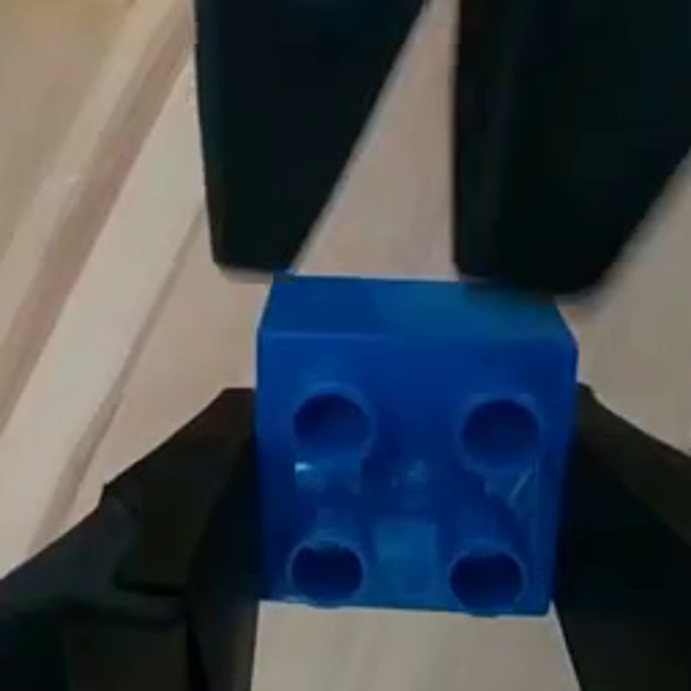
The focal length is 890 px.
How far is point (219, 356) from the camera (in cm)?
31.6
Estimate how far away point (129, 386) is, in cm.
32.7
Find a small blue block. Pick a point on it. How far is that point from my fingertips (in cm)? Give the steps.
Where the fingertips would meet: at (405, 430), depth ≈ 10.9 cm
Small blue block: at (416, 372), depth ≈ 8.5 cm
Ahead = object depth − fingertip depth = 8.5 − 10.9 = -2.4 cm
Right of the fingertips ≈ -0.1 cm
Down from the fingertips ≈ -1.0 cm
Distance = √(ahead² + right² + down²) = √((-2.4)² + (-0.1)² + (-1.0)²) = 2.6 cm
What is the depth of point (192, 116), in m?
0.369
